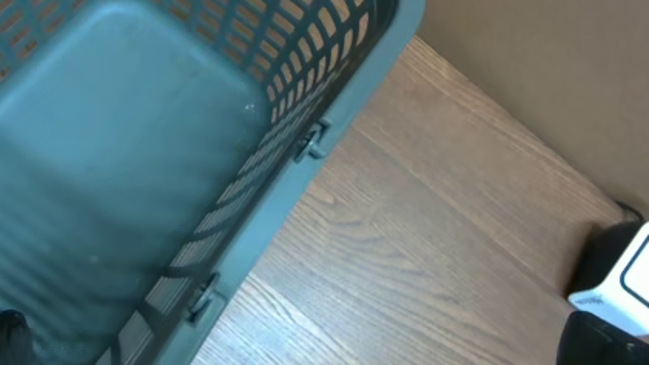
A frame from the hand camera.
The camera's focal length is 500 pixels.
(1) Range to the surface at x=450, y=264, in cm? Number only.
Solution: 60.6
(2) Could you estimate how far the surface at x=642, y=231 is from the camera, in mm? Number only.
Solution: 597
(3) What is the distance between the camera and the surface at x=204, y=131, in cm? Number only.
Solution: 52.1
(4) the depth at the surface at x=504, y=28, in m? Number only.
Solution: 0.603
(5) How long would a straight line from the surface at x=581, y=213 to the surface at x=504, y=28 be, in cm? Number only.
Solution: 26.8
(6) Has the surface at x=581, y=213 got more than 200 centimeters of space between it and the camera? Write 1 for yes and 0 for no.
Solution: 0
